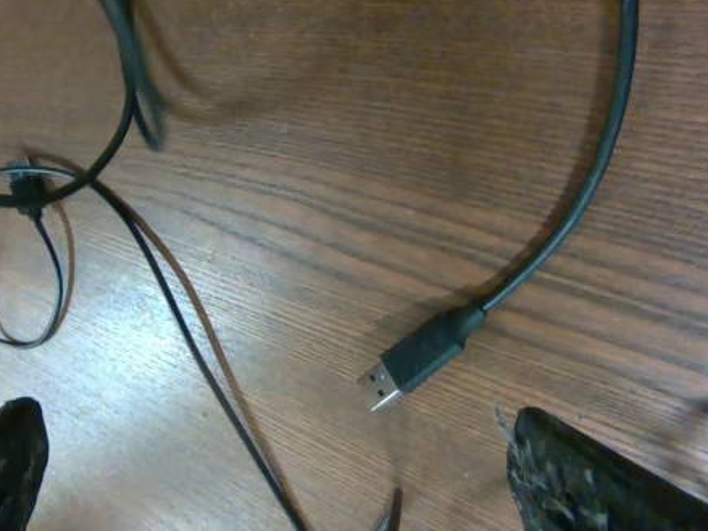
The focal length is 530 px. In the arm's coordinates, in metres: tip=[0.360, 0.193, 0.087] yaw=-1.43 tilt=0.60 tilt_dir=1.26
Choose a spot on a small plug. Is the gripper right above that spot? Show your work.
Small plug: pixel (424, 351)
Where the gripper would land: (433, 301)
Gap right in the image: about 0.000 m
Gap up in the image: about -0.017 m
Image right, in the arm's axes = (cos(yaw), sin(yaw)) = (cos(-1.43), sin(-1.43)) = (0.140, -0.990)
Image up, in the arm's axes = (-sin(yaw), cos(yaw)) = (0.990, 0.140)
Move = gap right * image right + gap up * image up = 0.000 * (0.140, -0.990) + (-0.017) * (0.990, 0.140) = (-0.017, -0.002) m
Target = tip + move = (0.360, 0.193) + (-0.017, -0.002) = (0.343, 0.191) m
Length of the move = sqrt((-0.017)^2 + (-0.002)^2) = 0.017 m
Lined up (within 0.02 m)? 0.017 < 0.02, so yes
